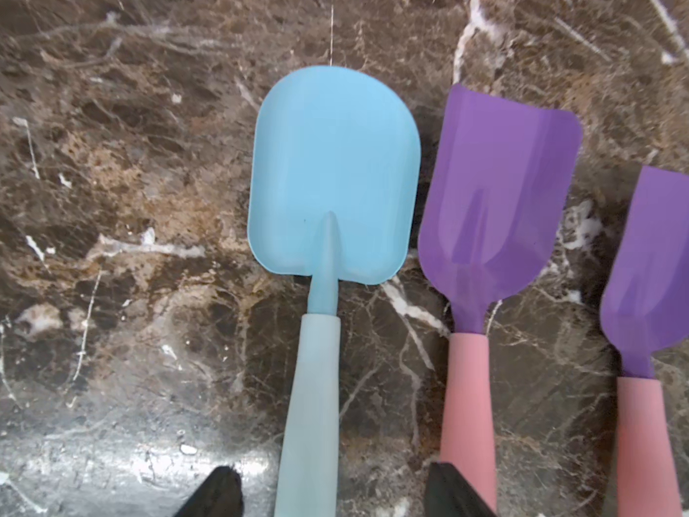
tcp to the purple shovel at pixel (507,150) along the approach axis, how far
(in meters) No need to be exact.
0.10 m along the approach axis.

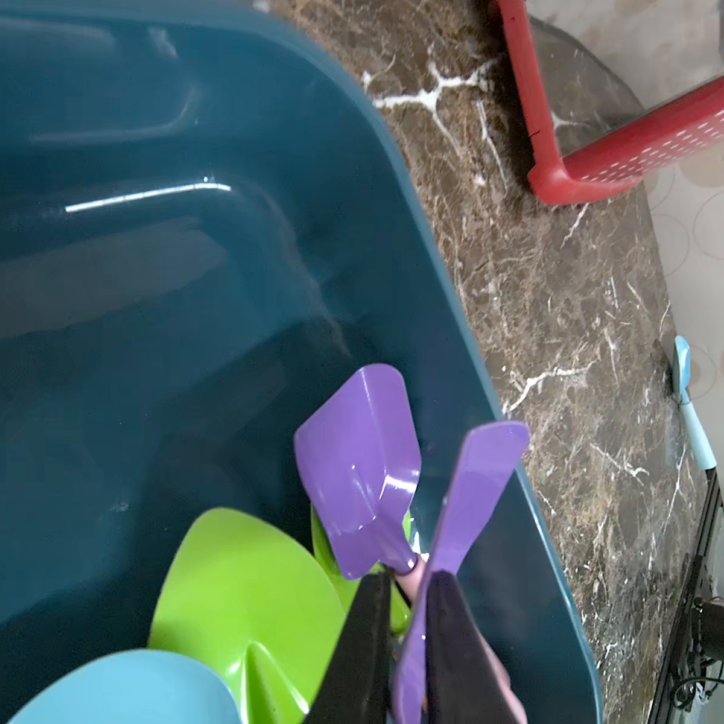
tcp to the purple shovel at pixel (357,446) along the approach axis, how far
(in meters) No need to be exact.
0.08 m along the approach axis.

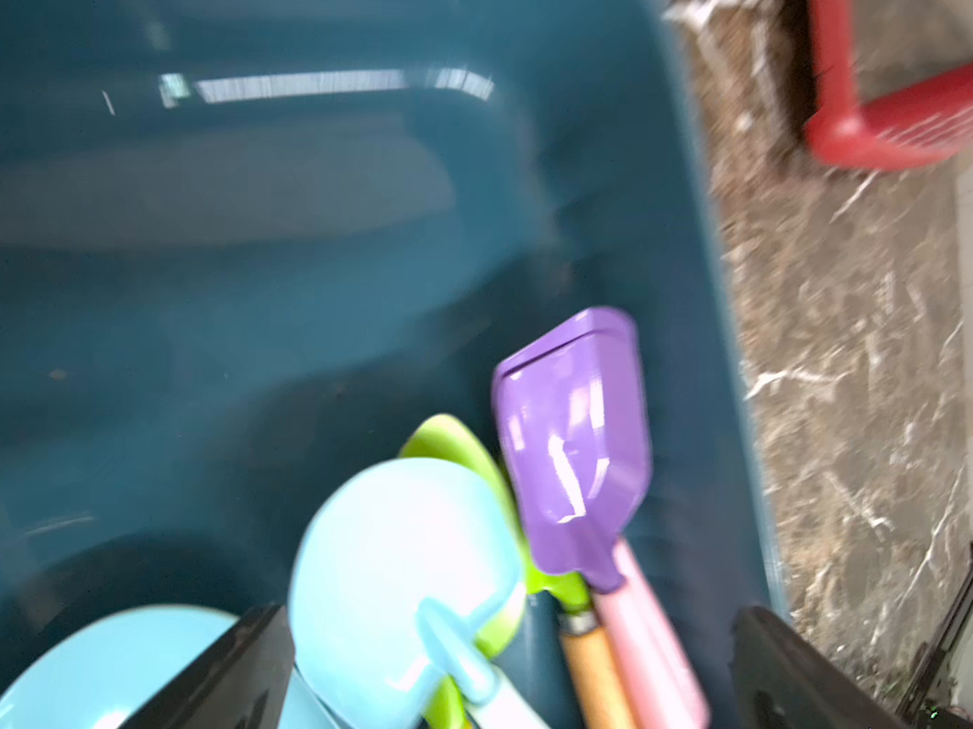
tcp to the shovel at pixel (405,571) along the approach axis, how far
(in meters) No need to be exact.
0.04 m along the approach axis.

